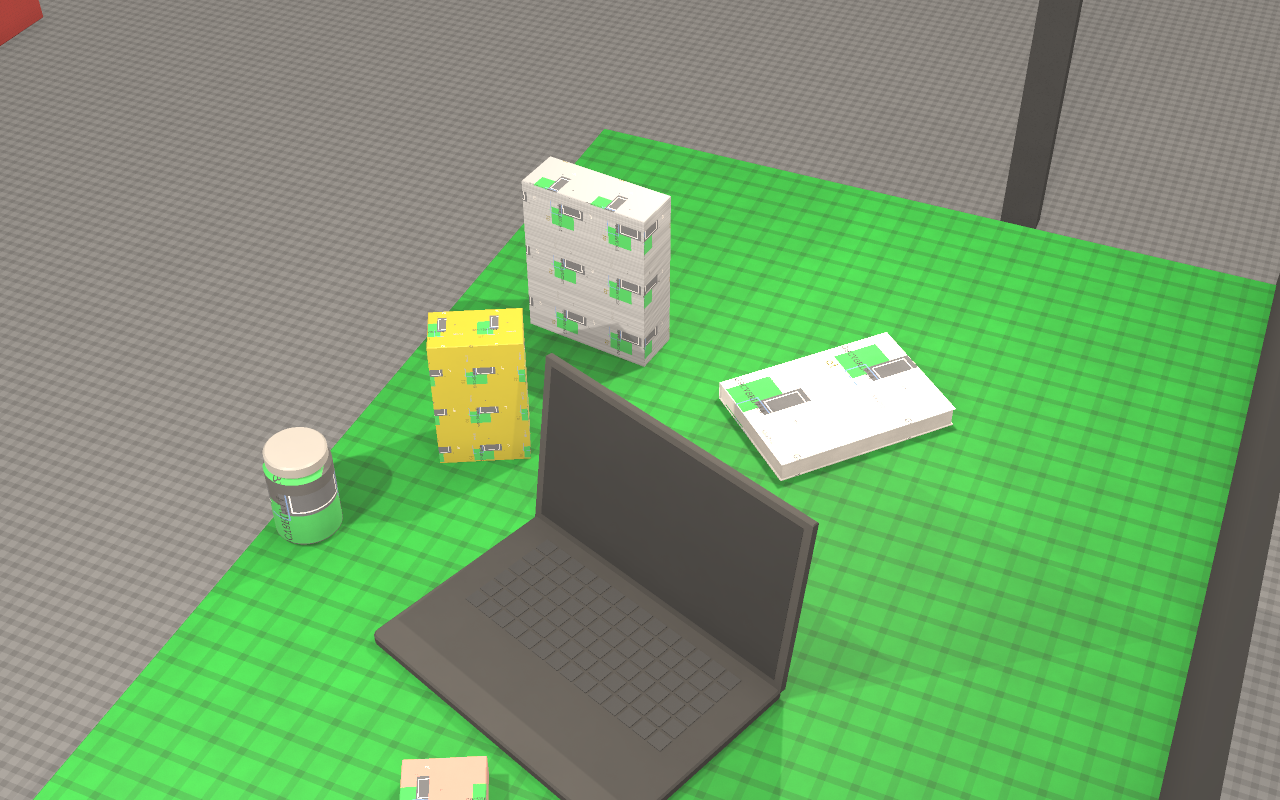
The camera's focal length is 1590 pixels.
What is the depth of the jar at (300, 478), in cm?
165.9
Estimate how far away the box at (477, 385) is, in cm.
167.4
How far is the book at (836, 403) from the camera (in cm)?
187.8
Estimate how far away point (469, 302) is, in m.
1.941
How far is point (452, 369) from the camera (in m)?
1.641
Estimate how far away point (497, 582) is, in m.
1.582
